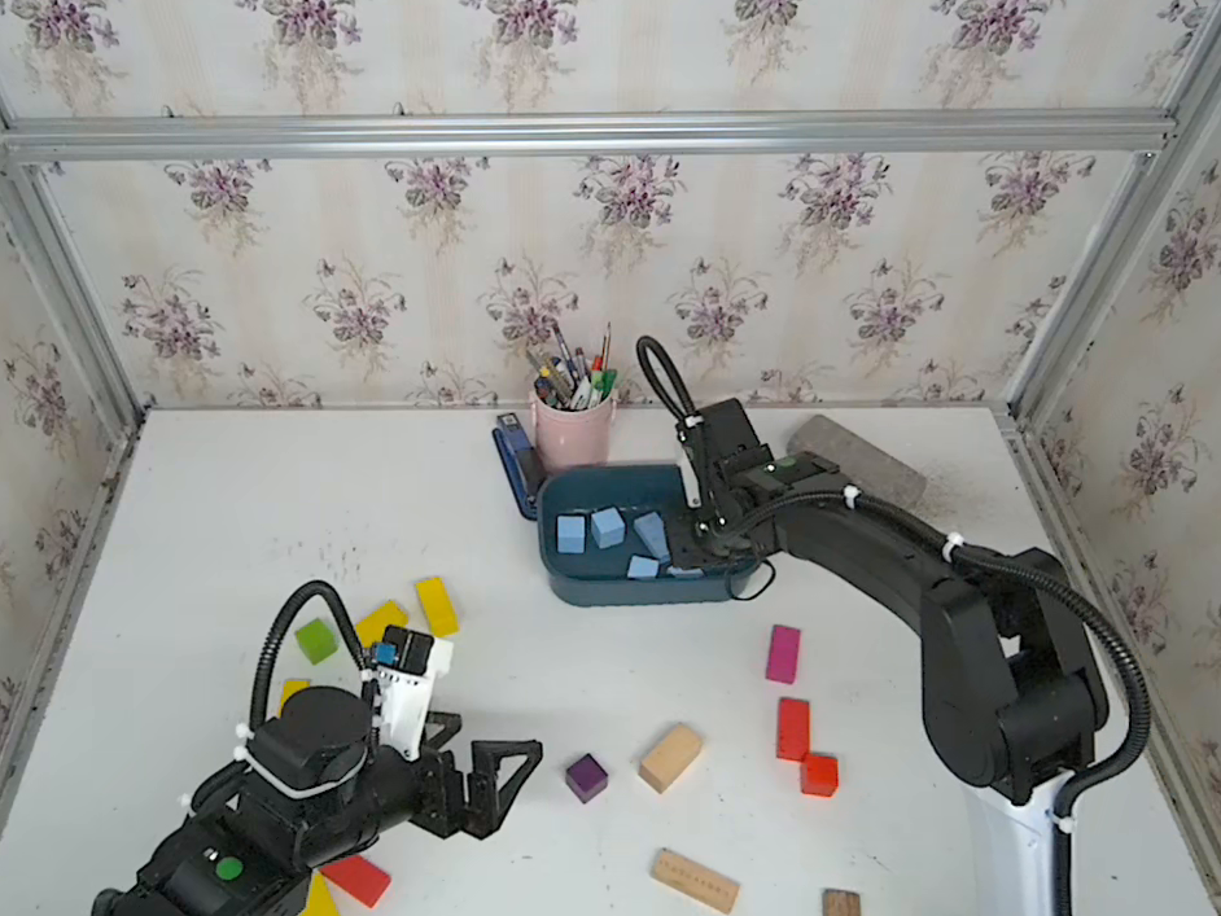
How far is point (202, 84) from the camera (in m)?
0.943
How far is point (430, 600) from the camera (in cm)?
102.8
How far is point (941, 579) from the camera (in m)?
0.589
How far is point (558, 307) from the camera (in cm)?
115.9
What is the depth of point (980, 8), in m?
0.910
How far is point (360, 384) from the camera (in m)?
1.229
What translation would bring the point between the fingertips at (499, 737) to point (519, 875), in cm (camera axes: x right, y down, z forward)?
1.3, 14.7, 8.9
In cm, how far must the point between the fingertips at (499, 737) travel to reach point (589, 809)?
17.4
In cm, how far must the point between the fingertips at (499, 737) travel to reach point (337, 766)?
20.5
